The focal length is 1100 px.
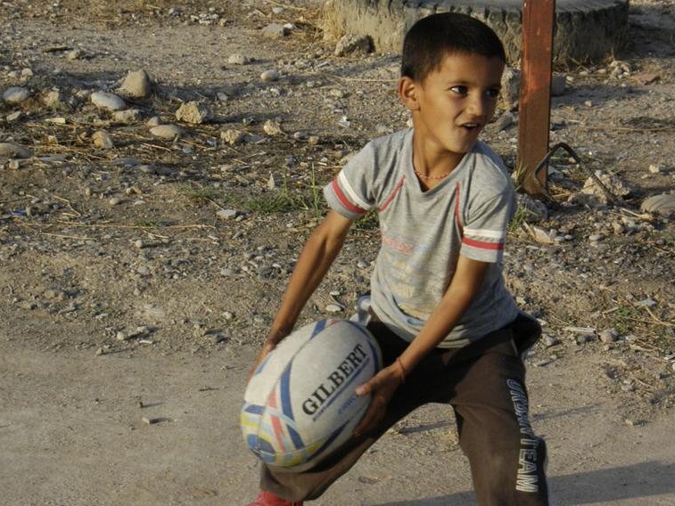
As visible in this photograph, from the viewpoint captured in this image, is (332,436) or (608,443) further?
(608,443)

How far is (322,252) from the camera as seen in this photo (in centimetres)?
321

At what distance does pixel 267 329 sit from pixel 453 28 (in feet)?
7.26

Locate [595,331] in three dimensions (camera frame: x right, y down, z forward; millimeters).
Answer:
(1120, 343, 4789)

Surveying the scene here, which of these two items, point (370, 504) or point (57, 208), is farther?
point (57, 208)

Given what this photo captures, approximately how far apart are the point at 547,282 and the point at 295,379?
7.95 feet

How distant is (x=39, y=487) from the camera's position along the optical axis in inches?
141

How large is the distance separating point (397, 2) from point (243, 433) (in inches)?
252

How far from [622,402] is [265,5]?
7.43 meters

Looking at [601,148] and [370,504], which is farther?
[601,148]

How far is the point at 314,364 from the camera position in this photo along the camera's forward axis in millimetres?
2990

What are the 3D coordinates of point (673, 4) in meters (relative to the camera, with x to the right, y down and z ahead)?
(3.39, -2.51, 11.14)

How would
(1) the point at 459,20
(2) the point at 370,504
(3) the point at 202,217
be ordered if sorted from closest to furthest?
(1) the point at 459,20 < (2) the point at 370,504 < (3) the point at 202,217

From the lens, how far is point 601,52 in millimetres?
8990

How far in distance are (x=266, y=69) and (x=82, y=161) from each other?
2.61 m

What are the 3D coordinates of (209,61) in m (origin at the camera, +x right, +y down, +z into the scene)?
(-1.05, -1.57, 8.99)

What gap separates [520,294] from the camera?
5.08 metres

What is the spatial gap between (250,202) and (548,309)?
1811 mm

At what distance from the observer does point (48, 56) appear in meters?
8.75

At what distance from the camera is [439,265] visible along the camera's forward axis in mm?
3037

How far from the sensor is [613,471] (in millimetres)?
3791

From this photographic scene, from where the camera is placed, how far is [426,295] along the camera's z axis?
309 centimetres

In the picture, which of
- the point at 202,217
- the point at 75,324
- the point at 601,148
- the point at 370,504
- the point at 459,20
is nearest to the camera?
the point at 459,20
